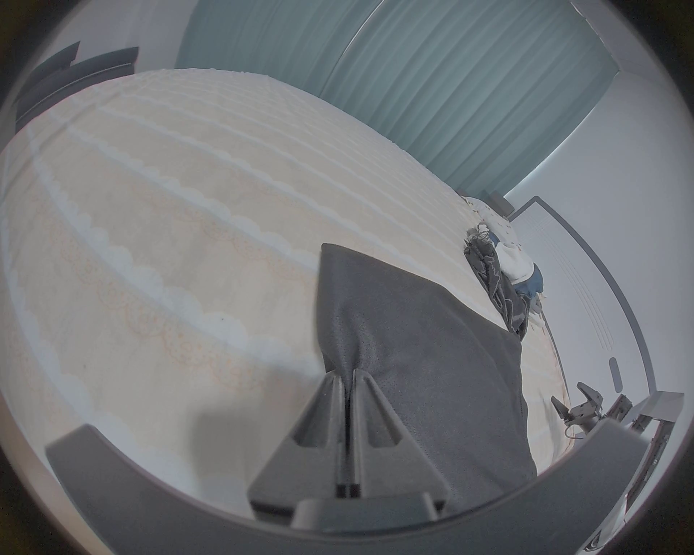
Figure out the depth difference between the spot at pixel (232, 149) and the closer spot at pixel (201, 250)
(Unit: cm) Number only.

7.1

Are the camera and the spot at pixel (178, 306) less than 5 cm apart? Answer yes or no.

no

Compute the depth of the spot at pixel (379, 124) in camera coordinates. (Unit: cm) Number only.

114.4

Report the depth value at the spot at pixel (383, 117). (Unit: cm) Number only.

110.5

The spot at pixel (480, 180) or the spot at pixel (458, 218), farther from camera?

spot at pixel (480, 180)

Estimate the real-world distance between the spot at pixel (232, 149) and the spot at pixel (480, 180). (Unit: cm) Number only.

183.2

